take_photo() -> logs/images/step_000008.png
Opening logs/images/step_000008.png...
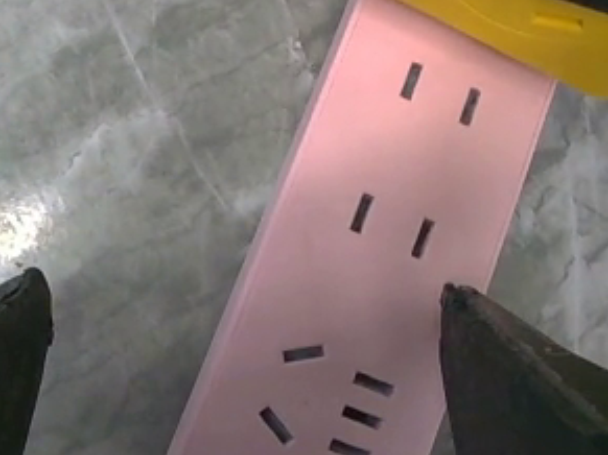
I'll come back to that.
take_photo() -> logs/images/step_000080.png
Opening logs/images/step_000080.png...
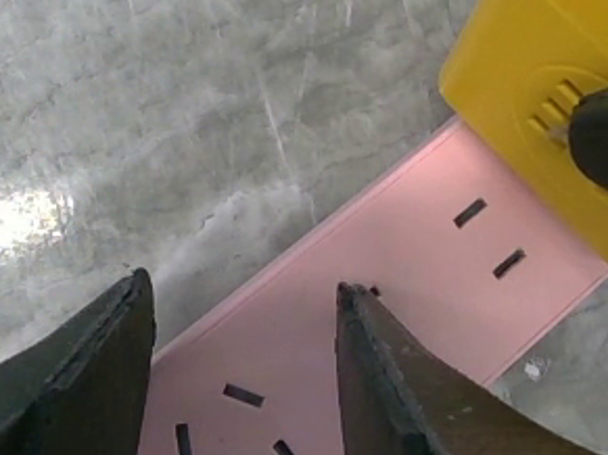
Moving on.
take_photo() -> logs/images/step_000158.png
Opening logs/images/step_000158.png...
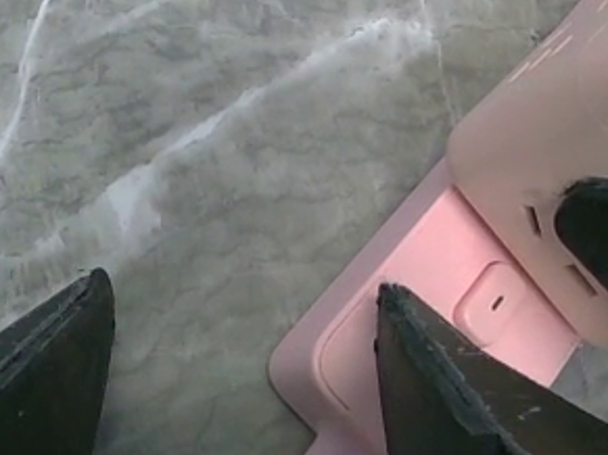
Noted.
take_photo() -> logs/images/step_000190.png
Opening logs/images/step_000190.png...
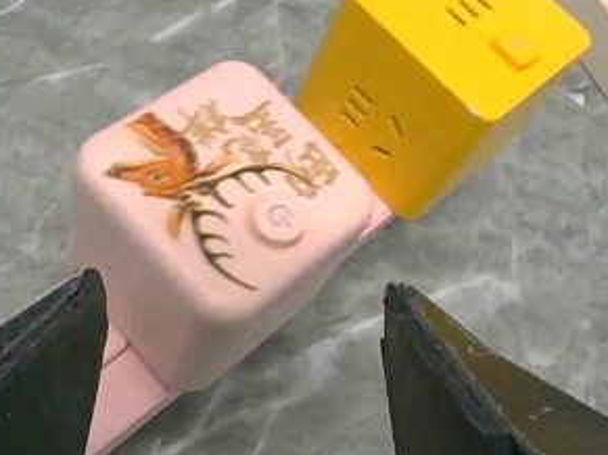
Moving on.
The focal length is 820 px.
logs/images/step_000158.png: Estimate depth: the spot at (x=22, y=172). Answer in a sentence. I'd estimate 16.0 cm.
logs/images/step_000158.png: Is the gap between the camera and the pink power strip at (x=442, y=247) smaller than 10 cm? no
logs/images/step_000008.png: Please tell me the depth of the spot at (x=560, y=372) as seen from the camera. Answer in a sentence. It's 10.2 cm away.
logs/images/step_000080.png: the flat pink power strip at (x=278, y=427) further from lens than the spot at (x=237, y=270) no
